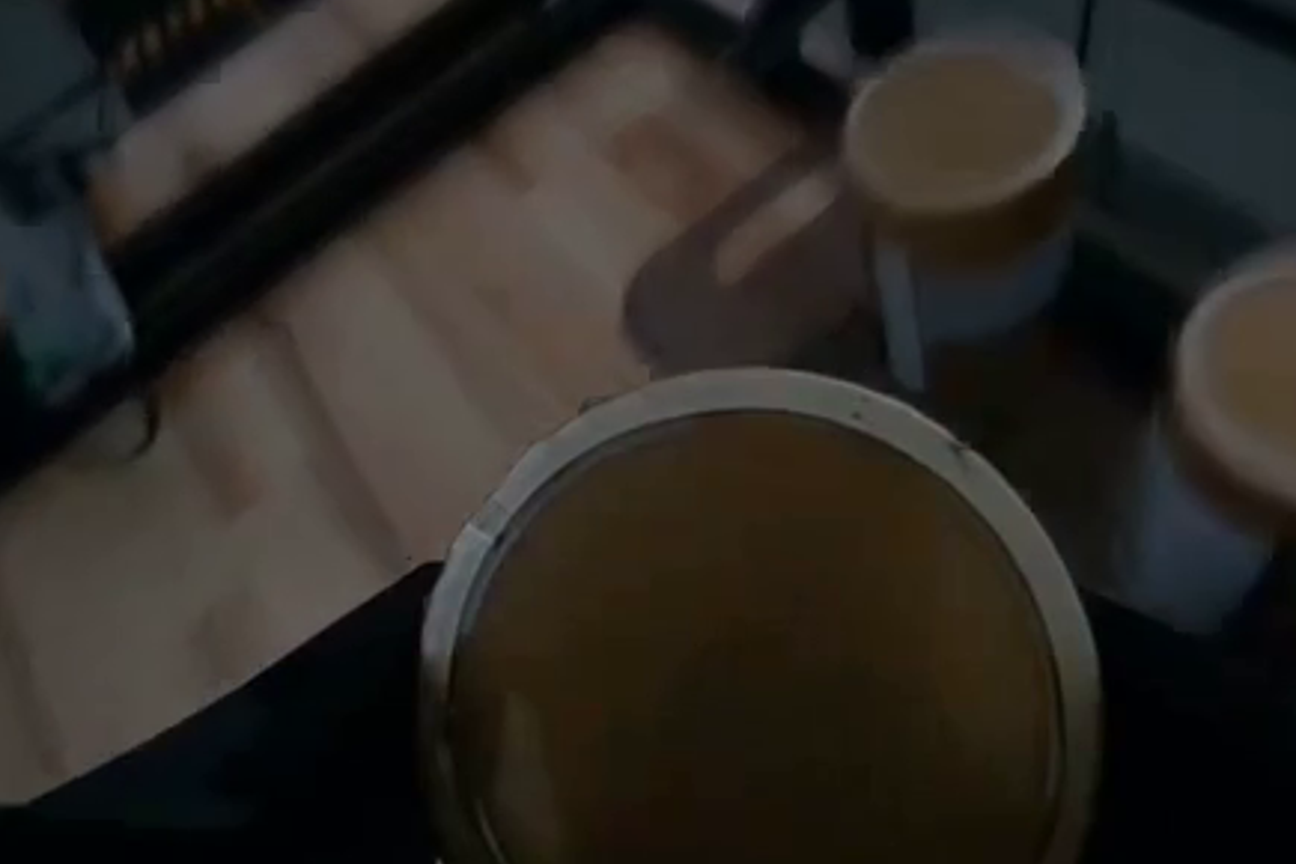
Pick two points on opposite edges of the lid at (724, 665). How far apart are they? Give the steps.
Physical size ≈ 5.7 cm
Endpoints: (421, 665), (1097, 665)
Apparent size = 1097 - 421 = 676 px
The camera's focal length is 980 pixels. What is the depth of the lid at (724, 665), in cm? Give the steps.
Depth = focal length · physical size / apparent size = 980 · 5.7 / 676 = 8.3 cm
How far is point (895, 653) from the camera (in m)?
0.080
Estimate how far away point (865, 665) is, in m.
0.080
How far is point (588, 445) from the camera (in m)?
0.086
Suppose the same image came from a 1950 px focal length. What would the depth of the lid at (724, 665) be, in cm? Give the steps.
Depth = focal length · physical size / apparent size = 1950 · 5.7 / 676 = 16.4 cm
